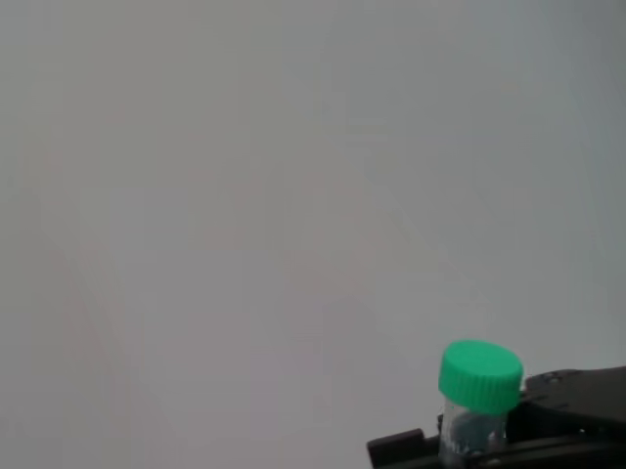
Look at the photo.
How far is it from the surface at (279, 341) over to the surface at (567, 343), in m? Roughly is fine. 0.22
Let me check the distance from the surface at (589, 236) to the surface at (500, 230). (Unit: m) Roughly is fine. 0.08
Give the 3D distance separating the surface at (39, 97) and the surface at (224, 252). (Unit: m) Roughly is fine. 0.14
the depth at the surface at (589, 236), in m? Roughly is fine. 0.46
